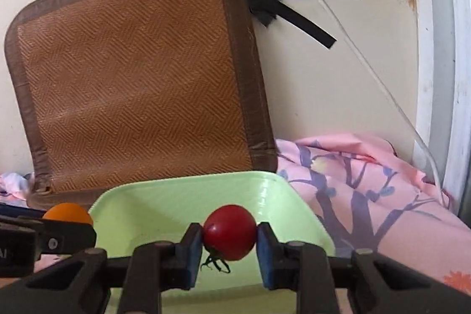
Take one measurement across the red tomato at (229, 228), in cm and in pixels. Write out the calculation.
Real size ≈ 2.5 cm
Edges: (227, 260), (232, 204)
Apparent size = sqrt((232 - 227)^2 + (260 - 204)^2) = 56 px
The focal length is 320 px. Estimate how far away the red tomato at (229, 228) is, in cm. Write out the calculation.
Depth = focal length * real size / apparent size = 320 * 2.5 / 56 = 14.3 cm
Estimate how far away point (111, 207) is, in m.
0.275
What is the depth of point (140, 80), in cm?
40.9
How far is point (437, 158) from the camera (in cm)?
41.0
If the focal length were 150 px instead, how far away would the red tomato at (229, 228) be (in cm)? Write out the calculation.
Depth = focal length * real size / apparent size = 150 * 2.5 / 56 = 6.7 cm
